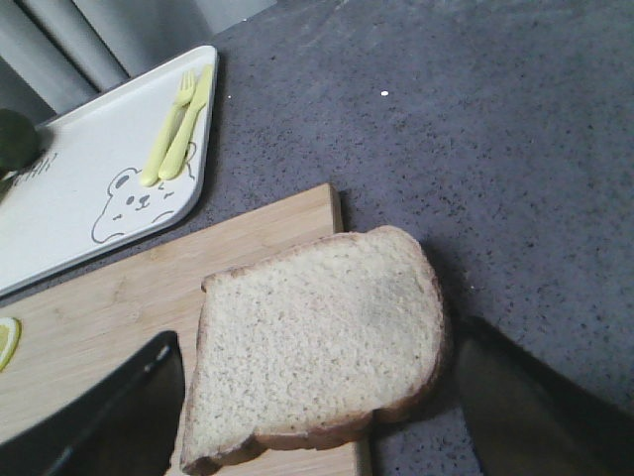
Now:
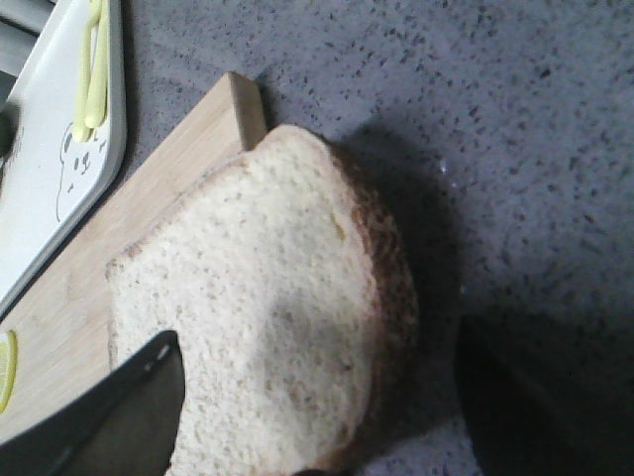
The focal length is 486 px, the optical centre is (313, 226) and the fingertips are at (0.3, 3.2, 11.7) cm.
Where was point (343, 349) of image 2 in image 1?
[415, 347]
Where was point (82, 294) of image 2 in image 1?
[136, 299]
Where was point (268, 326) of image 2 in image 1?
[362, 331]
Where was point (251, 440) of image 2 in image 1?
[338, 393]
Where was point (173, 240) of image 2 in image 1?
[282, 271]
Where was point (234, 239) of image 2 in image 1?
[339, 279]
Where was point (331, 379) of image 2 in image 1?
[405, 362]
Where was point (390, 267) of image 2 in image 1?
[448, 312]
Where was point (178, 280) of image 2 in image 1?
[283, 296]
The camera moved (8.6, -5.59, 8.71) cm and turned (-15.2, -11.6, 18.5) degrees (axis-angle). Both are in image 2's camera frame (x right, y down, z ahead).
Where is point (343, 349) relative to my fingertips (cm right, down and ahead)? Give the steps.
Same point in image 1: (415, 347)
Lens distortion: small
Corrected for the turn = (415, 347) rotated by (15.2, 11.6, -18.5) degrees = (534, 165)
Parallax in x = 534 − 343 = 191 px
Pixels from centre = 534 − 313 = 221 px
Depth = (focal length × move right − pixels from centre × move ahead) ÷ parallax = (486 × 8.6 − 221 × 8.71) ÷ 191 = (4179.6 − 1924.91) ÷ 191 = 2254.69 ÷ 191 = 11.8 cm
Right of the camera = (x − centre x) × depth ÷ focal length = (343 − 313) × 11.8 ÷ 486 = 0.7 cm
Down from the camera = (y − centre y) × depth ÷ focal length = (349 − 226) × 11.8 ÷ 486 = 3.0 cm
Offset = (right, down, depth) − fingertips = (0.7, 3.0, 11.8) − (0.3, 3.2, 11.7) = (0.4, -0.2, 0.1) cm
Between the fingers? yes
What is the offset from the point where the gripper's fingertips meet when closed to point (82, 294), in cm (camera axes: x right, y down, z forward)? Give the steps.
Same point in image 1: (136, 299)
Lens distortion: small
Corrected for the turn = (136, 299) rotated by (15.2, 11.6, -18.5) degrees = (252, 205)
Parallax in x = 252 − 82 = 170 px
Pixels from centre = 252 − 313 = -61 px
Depth = (focal length × move right − pixels from centre × move ahead) ÷ parallax = (486 × 8.6 − (-61) × 8.71) ÷ 170 = (4179.6 − (-531.31)) ÷ 170 = 4710.91 ÷ 170 = 27.7 cm
Right of the camera ≈ -13.0 cm
Down from the camera ≈ 3.8 cm
Offset = (right, down, depth) − fingertips = (-13.0, 3.8, 27.7) − (0.3, 3.2, 11.7) = (-13.3, 0.6, 16.0) cm
Between the fingers? no
